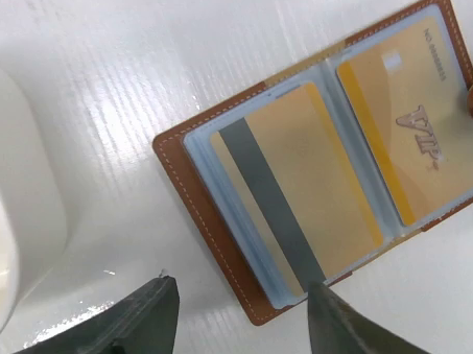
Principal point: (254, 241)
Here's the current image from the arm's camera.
Find the displacement vector from the gripper fingertips to the yellow-orange card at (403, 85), in metres, with components along the camera axes, x right, y down, z forward. (0.077, -0.088, 0.041)
